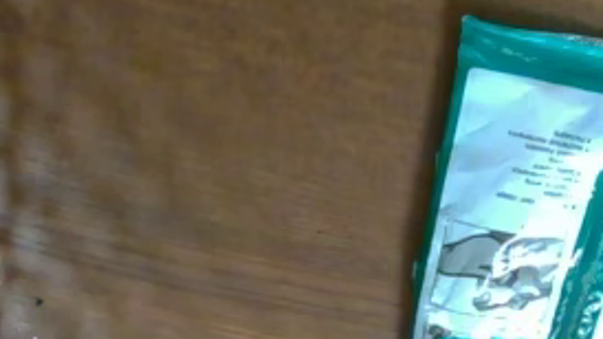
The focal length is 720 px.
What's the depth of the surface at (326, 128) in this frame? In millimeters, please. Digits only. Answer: 297
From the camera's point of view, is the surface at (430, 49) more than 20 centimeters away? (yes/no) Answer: yes
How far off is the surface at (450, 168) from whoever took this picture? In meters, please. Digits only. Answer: 0.278
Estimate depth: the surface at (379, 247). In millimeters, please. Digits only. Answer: 309
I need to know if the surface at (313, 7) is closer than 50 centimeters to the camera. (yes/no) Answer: yes
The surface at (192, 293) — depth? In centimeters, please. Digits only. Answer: 32.6
